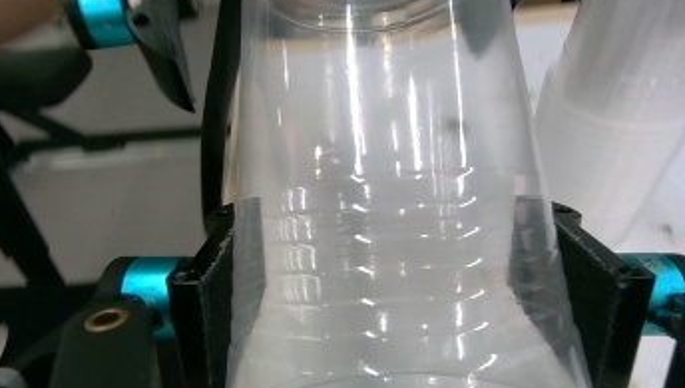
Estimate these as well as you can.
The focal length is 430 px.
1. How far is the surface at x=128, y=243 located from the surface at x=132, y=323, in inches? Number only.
49.0
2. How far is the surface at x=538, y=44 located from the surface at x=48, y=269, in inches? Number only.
25.4
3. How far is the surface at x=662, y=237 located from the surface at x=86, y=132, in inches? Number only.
66.5
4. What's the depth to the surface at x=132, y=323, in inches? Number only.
2.5
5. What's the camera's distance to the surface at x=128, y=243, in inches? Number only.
46.2
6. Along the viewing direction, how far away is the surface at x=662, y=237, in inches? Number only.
9.9
